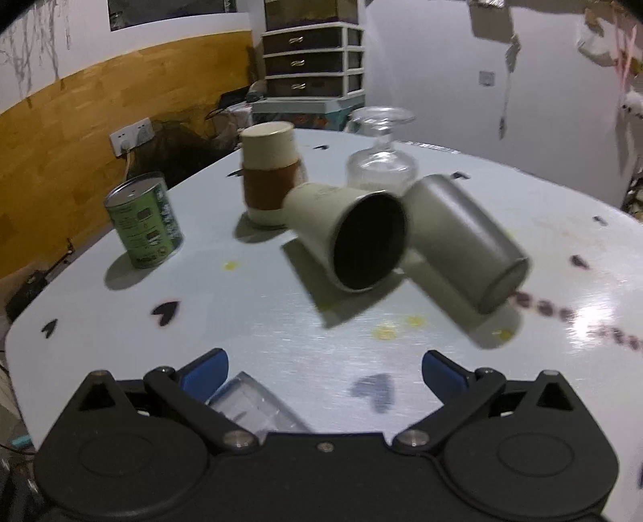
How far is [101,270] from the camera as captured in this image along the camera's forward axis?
29.1 centimetres

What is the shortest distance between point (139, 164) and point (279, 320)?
842 millimetres

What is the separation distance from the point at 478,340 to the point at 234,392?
0.178 m

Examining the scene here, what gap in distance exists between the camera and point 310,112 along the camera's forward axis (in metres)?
0.872

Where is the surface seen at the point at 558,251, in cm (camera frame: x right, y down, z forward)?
(26.4, -3.2, 26.9)

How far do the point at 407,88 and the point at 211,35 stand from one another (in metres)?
0.818

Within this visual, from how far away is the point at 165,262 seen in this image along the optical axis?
29.0 cm

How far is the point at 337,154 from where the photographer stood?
473 mm

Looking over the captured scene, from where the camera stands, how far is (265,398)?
0.587 feet

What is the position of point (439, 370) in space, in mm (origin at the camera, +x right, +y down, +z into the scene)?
(44, 37, 111)

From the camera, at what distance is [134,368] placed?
19.5 cm

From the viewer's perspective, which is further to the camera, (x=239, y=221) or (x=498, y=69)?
(x=498, y=69)

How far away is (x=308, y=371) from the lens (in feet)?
0.637

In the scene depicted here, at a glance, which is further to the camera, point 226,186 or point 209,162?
point 209,162

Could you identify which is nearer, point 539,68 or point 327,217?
point 327,217

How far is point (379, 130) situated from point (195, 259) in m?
0.221

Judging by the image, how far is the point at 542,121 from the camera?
2.384ft

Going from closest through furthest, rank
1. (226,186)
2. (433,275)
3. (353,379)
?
(353,379)
(433,275)
(226,186)

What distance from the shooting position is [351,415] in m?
0.170

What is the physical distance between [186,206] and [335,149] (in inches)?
10.70

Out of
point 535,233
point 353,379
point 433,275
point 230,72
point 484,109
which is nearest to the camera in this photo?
point 353,379

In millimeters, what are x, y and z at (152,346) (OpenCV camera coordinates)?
(-145, 55, 212)

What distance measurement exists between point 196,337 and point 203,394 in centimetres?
12.9
